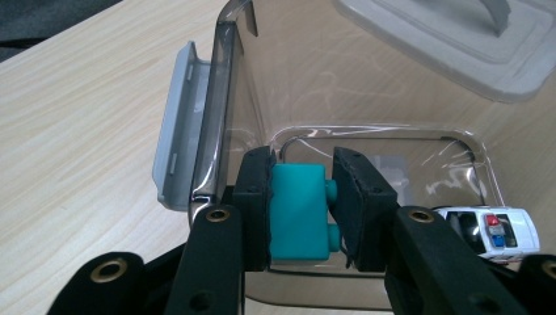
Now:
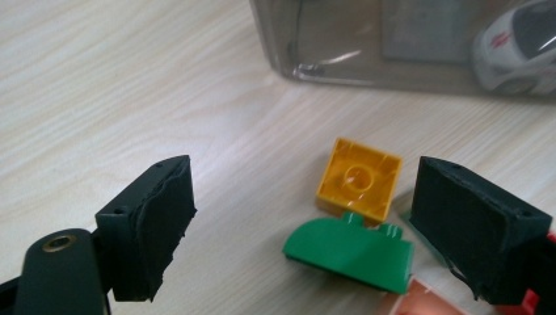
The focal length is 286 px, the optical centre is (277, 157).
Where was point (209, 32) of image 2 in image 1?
hidden
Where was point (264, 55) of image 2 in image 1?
hidden
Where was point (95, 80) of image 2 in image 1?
hidden
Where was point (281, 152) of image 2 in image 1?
out of view
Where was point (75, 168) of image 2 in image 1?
out of view
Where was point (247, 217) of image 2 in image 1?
out of view
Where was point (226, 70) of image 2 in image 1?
hidden
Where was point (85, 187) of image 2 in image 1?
out of view
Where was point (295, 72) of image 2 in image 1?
hidden
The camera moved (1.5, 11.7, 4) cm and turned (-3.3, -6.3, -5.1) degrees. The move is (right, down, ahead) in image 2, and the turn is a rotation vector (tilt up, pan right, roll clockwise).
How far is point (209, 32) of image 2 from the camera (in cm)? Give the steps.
Same point in image 1: hidden, so can't triangulate
Depth by eye ≈ 20.2 cm
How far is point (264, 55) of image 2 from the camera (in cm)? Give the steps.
Same point in image 1: hidden, so can't triangulate
Depth by eye ≈ 19.0 cm
